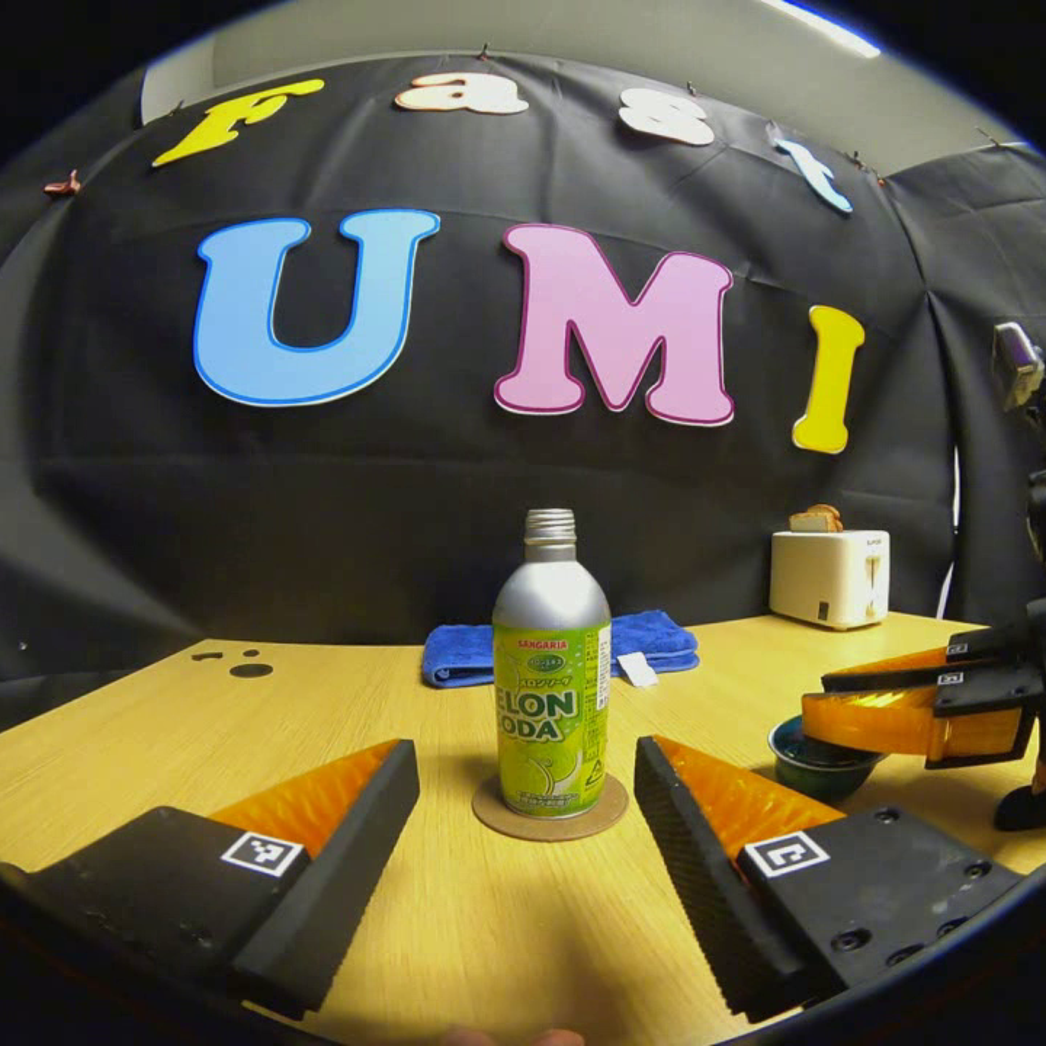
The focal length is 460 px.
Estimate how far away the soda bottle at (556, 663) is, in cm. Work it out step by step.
Physical size ≈ 5.9 cm
Edges: (494, 663), (609, 663)
Apparent size = 609 - 494 = 115 px
Distance from the camera = focal length · physical size / apparent size = 460 · 5.9 / 115 = 23.6 cm
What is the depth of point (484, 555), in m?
0.583
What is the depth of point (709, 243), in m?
0.566
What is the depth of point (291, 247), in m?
0.484
